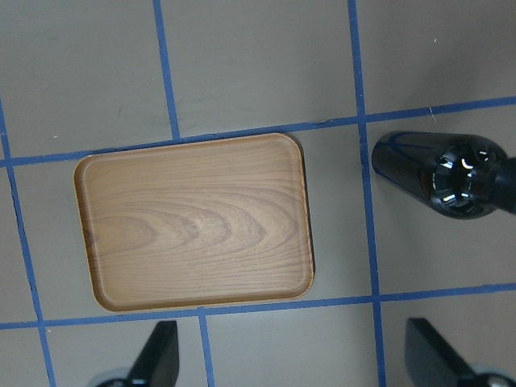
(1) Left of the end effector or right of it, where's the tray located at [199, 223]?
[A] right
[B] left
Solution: B
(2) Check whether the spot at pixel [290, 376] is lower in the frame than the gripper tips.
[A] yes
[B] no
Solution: A
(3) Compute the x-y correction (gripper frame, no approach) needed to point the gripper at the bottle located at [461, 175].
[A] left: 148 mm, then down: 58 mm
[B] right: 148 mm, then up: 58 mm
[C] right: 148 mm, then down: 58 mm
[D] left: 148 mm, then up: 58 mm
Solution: B
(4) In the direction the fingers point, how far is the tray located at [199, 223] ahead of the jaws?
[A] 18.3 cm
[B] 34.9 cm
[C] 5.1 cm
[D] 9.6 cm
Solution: B
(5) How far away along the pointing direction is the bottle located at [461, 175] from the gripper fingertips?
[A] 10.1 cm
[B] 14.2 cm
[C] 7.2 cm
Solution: B
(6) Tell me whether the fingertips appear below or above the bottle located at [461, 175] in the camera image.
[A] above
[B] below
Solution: B
